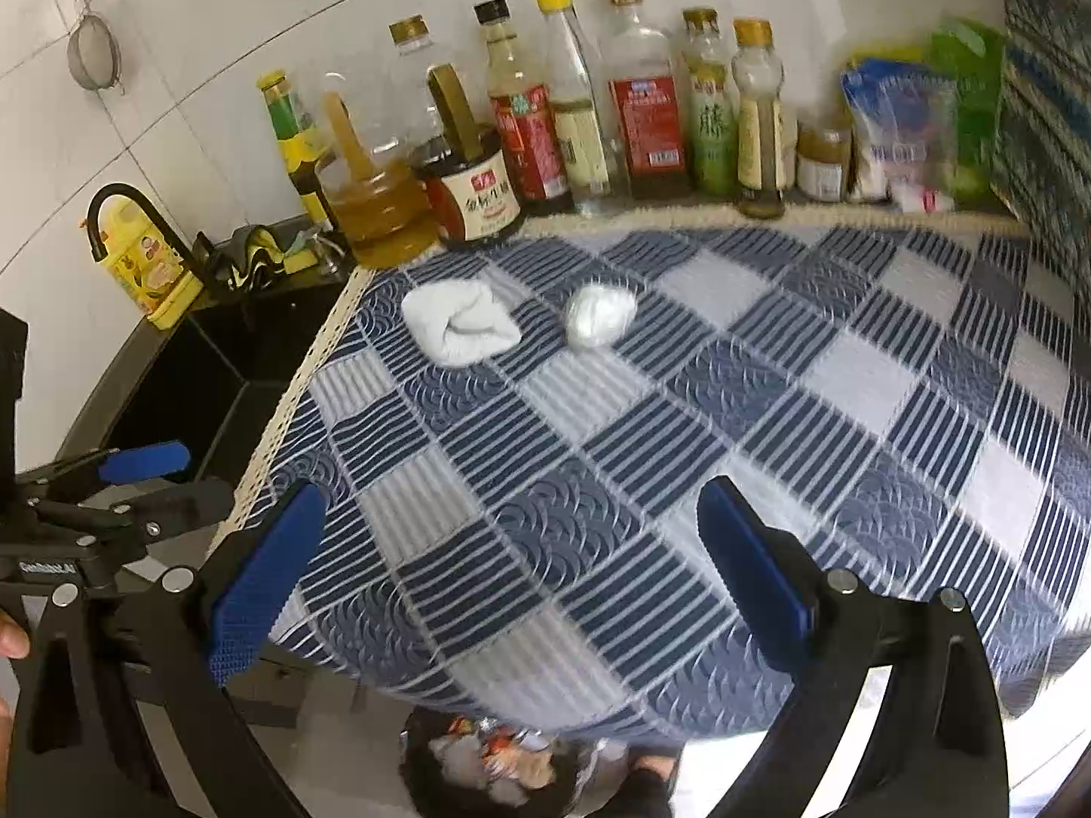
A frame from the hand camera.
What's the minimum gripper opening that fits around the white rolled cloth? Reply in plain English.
The real width of the white rolled cloth is roughly 7.6 cm.

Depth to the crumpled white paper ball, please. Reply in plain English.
The camera is separated from the crumpled white paper ball by 32.4 cm.

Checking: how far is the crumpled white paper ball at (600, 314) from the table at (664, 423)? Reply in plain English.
Measured in 3D, the distance from the crumpled white paper ball to the table is 8.9 cm.

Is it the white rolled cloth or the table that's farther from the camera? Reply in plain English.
Comparing the white rolled cloth with the table, the object at greater depth is the white rolled cloth.

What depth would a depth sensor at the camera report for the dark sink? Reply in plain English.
From where the picture was taken, the dark sink is about 71.6 cm away.

